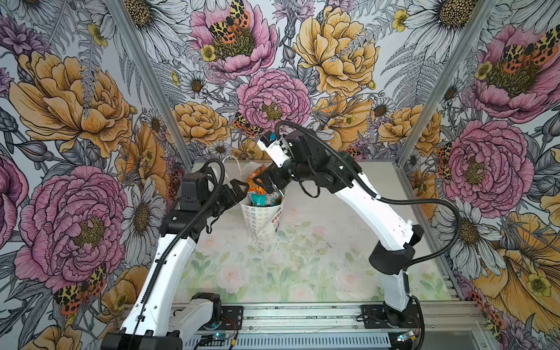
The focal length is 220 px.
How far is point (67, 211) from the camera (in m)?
0.573
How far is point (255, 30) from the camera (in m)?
0.798
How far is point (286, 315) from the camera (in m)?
0.771
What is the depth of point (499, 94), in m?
0.697
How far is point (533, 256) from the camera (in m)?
0.612
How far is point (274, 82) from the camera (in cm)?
93.8
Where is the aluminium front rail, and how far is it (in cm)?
(258, 318), 76.9 cm
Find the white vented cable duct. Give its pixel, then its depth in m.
(357, 341), 0.718 m
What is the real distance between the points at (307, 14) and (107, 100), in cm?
72.0
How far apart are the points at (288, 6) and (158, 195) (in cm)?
89.8
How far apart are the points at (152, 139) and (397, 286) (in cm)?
103.7
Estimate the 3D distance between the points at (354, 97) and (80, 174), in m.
1.015
